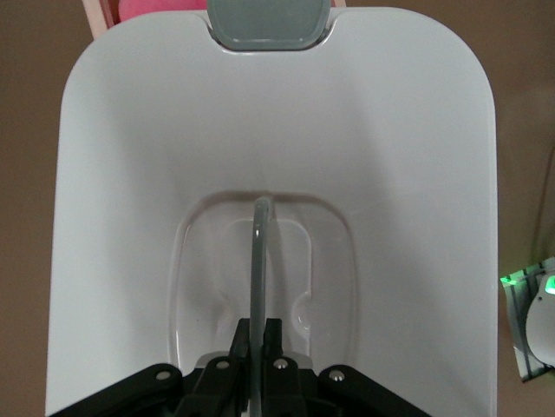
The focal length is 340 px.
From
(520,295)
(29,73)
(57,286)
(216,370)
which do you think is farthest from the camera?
(520,295)

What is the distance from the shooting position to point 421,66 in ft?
0.54

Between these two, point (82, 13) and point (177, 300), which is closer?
point (177, 300)

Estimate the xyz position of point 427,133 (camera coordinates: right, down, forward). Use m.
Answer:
(0.075, -0.040, 0.169)

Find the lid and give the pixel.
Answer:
(390, 174)

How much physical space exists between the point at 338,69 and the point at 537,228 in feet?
2.02

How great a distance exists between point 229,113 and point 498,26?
60.1cm

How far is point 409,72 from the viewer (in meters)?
0.17

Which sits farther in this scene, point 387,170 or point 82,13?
point 82,13

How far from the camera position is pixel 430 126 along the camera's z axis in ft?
0.55

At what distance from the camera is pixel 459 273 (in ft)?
0.56

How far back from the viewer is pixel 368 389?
10.2 centimetres

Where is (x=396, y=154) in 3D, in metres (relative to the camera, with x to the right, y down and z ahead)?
(0.060, -0.030, 0.174)

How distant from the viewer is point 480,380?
0.541ft

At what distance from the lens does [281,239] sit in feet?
0.61

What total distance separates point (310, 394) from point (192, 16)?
0.17 meters

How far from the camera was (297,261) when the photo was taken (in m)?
0.19

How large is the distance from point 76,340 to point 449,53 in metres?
0.23
